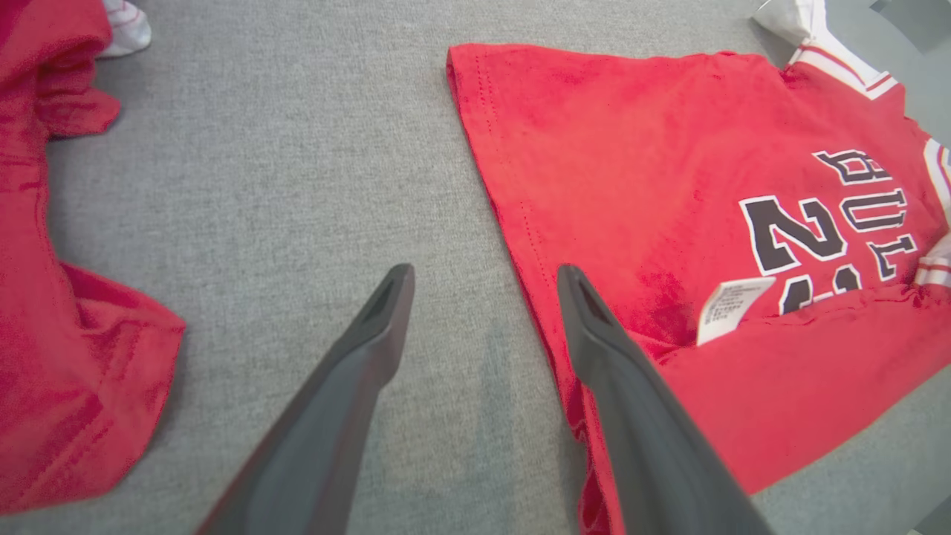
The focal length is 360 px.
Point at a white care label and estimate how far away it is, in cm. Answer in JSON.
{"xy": [734, 296], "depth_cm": 13.6}
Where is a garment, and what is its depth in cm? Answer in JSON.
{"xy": [695, 172], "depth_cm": 20.2}
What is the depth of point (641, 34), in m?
0.24
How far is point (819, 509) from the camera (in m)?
0.17
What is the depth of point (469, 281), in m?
0.15
